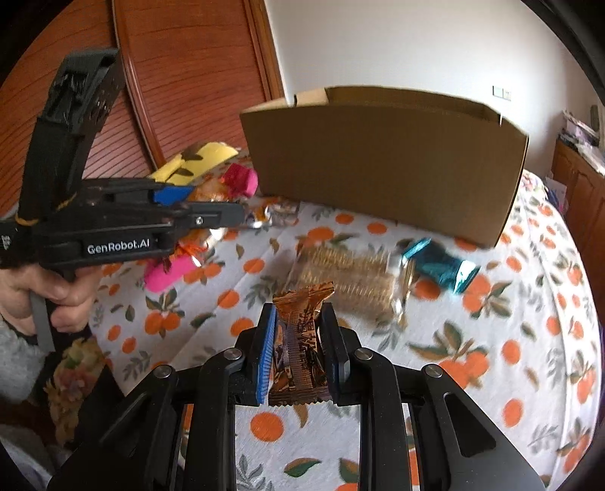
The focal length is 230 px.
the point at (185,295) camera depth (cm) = 20.3
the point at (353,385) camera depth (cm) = 6.7
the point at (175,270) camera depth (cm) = 14.4
